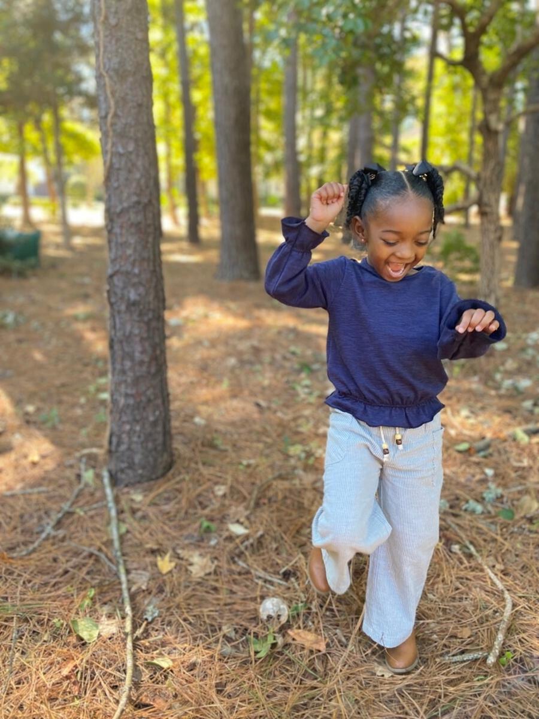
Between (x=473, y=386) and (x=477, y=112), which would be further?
(x=477, y=112)

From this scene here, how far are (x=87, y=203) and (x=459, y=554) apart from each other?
3618 centimetres

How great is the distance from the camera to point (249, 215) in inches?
318

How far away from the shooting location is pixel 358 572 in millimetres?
2467

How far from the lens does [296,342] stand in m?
5.76

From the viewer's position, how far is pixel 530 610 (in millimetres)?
2227

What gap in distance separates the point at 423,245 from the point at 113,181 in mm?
1645

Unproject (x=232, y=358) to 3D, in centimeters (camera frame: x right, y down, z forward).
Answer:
(-35, -1, 526)

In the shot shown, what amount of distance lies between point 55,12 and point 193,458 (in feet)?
37.2

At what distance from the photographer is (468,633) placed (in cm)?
216

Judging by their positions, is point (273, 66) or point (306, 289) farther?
point (273, 66)

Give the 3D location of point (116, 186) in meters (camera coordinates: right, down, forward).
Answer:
(-0.75, -0.85, 2.74)

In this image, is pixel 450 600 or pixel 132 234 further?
pixel 132 234

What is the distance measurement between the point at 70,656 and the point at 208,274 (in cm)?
762

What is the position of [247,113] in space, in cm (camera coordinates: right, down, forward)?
(-30, -341, 774)

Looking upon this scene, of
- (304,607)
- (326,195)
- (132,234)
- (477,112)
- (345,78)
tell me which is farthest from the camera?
(477,112)

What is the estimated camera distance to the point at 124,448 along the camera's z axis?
10.1ft

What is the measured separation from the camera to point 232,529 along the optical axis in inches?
111

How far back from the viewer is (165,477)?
3186 millimetres

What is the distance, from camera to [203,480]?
3.19m

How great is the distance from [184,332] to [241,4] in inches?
156

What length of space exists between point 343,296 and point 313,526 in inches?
33.4

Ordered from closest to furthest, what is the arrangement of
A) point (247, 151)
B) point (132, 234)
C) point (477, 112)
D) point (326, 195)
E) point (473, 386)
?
point (326, 195)
point (132, 234)
point (473, 386)
point (247, 151)
point (477, 112)
